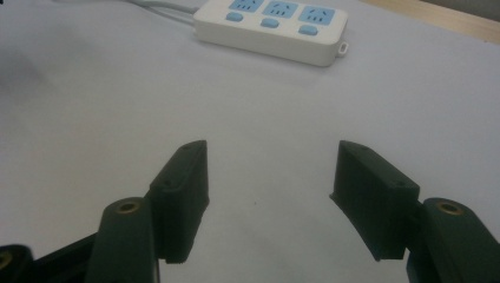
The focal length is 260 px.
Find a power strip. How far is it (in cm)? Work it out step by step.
Position in the image: (290, 31)
Endpoints: (193, 16), (341, 39)
Apparent span = sqrt((341 - 193)^2 + (39 - 16)^2) = 150 px
Actual span ≈ 16.5 cm
Distance = focal length * actual span / apparent span = 260 * 16.5 / 150 = 28.6 cm
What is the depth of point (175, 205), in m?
0.068
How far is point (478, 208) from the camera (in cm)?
17.8
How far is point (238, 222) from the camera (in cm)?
17.9
